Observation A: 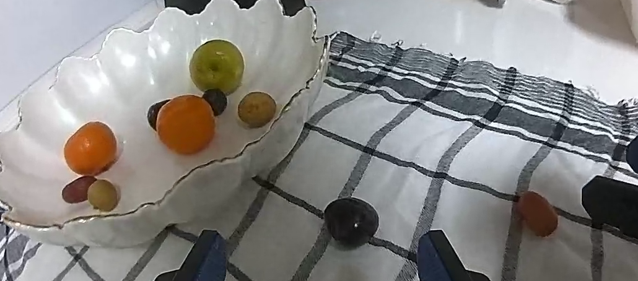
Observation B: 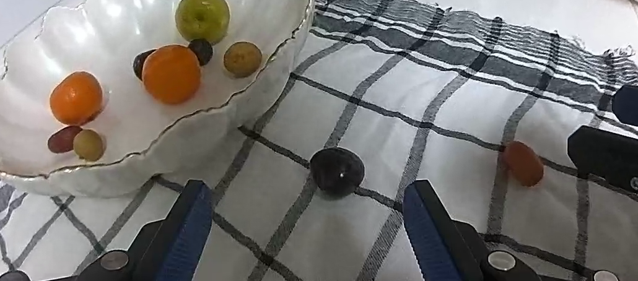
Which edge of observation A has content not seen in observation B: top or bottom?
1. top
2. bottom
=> 1
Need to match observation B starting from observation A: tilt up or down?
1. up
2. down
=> 2
